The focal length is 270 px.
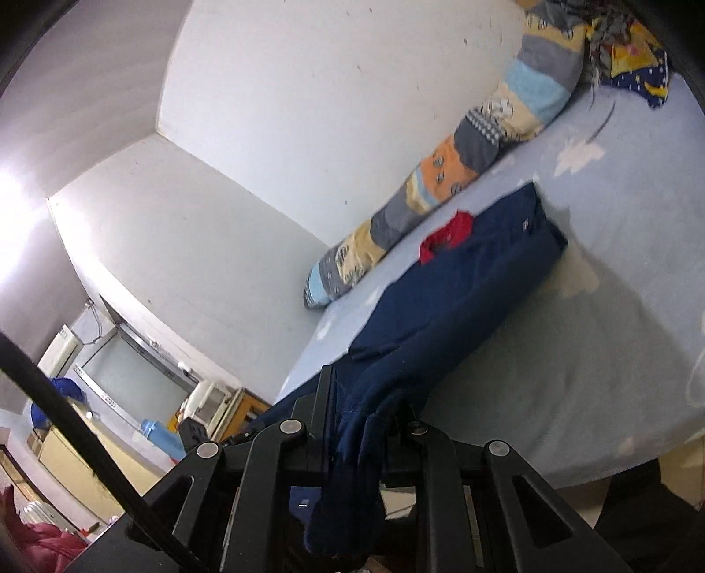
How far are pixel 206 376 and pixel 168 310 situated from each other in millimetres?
480

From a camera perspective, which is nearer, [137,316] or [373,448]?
[373,448]

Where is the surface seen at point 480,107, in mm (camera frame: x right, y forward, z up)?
(409, 598, 607)

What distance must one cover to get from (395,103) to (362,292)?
96.5 cm

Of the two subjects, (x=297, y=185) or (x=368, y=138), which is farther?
(x=297, y=185)

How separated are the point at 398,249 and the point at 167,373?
2.41 meters

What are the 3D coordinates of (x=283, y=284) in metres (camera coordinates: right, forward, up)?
(-0.377, 1.543, 0.106)

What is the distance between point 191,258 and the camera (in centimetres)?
131.3

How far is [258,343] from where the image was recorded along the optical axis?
1.31 metres

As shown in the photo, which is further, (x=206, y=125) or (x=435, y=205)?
(x=206, y=125)

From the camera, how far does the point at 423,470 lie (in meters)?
0.06

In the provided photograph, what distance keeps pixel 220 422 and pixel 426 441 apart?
137.9 centimetres

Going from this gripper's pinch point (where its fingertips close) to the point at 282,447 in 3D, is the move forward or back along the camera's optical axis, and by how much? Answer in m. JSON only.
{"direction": "back", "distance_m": 0.059}

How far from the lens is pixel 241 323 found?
1314mm

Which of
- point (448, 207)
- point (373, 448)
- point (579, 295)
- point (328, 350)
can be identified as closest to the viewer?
point (373, 448)

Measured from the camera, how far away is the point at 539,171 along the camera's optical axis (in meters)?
0.42

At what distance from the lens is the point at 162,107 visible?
1.31 metres

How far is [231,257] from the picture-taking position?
56.97 inches

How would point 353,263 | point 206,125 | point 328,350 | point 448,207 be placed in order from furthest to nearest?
point 206,125
point 353,263
point 328,350
point 448,207

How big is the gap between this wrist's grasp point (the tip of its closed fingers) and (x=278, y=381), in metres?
1.25

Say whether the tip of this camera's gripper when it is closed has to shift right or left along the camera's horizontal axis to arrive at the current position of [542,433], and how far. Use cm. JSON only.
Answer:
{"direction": "right", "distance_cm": 18.3}

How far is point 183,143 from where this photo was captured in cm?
153.5

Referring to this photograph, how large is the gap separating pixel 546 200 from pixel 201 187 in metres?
1.91

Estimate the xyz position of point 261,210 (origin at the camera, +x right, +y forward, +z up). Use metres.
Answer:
(-0.595, 1.712, 0.636)

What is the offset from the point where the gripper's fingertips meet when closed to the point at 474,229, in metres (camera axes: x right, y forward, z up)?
(0.272, 0.392, 0.195)

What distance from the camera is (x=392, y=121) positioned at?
1.14m

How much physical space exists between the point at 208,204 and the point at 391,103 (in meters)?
1.27
